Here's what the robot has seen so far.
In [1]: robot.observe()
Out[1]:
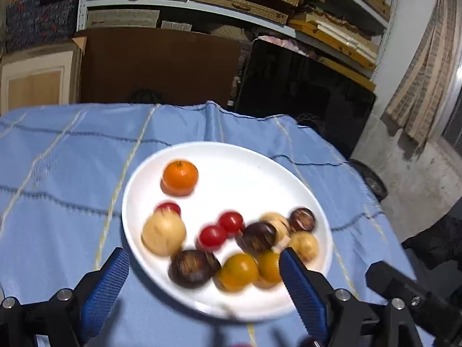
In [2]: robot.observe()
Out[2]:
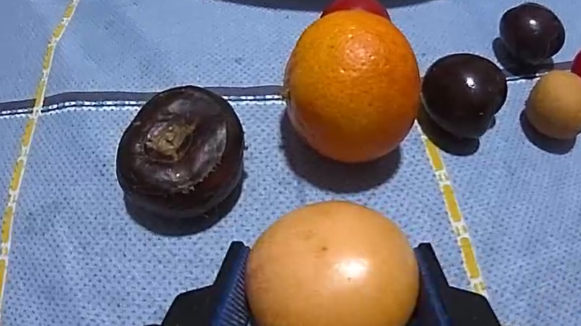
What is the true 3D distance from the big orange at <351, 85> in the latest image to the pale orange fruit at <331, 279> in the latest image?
About 5.3 centimetres
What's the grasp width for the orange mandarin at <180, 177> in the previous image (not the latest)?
About 4.4 centimetres
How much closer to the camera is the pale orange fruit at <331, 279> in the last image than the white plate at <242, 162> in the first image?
23.7 centimetres
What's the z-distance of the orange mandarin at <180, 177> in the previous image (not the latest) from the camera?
About 25.6 centimetres
